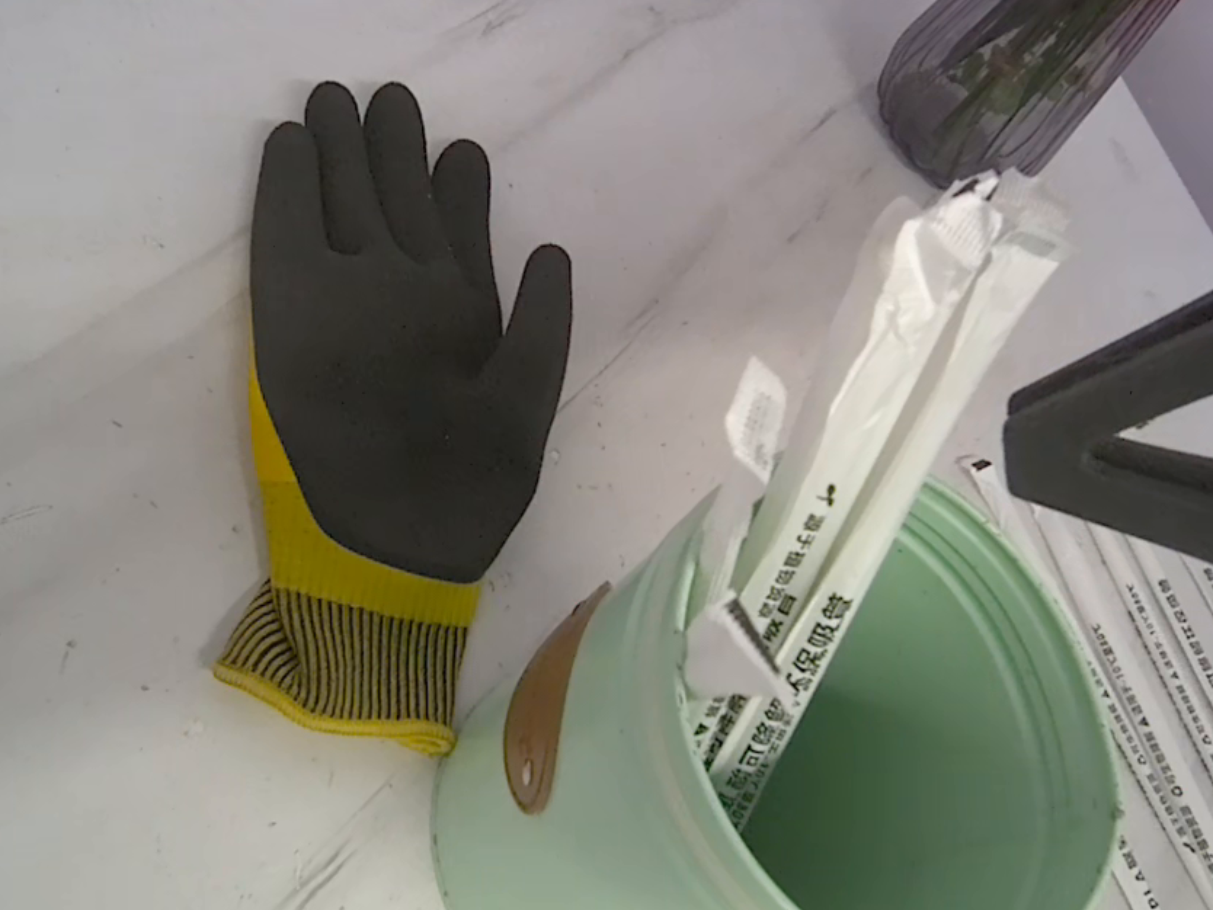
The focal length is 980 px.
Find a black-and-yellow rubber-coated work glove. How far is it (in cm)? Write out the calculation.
Location: (402, 399)
Edge pixels: (373, 735), (423, 130)
Apparent size = sqrt((423 - 373)^2 + (735 - 130)^2) = 607 px
Physical size ≈ 22.1 cm
Distance = focal length * physical size / apparent size = 980 * 22.1 / 607 = 35.7 cm
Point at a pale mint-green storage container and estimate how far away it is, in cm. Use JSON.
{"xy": [915, 865], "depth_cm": 23.7}
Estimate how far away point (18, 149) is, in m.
0.34
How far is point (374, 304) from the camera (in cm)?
34.5
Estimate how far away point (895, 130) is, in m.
0.54
